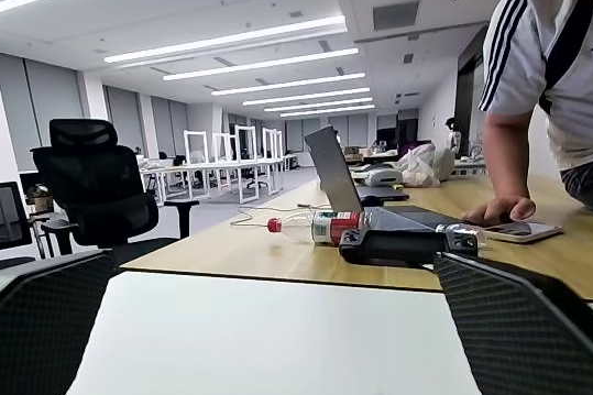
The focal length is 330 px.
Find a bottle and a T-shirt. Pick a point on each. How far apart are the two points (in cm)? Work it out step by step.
Bottle: pixel (339, 222), depth ≈ 63.7 cm
T-shirt: pixel (591, 129), depth ≈ 77.2 cm
Difference in the image plane ≈ 65.2 cm
Depth difference = 77.2 − 63.7 = 13.5 cm
Straight-line distance = √(difference in the image plane² + depth difference²) = √(65.2² + 13.5²) = 66.6 cm
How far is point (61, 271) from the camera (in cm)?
7.2
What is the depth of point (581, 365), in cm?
5.1
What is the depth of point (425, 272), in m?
0.498
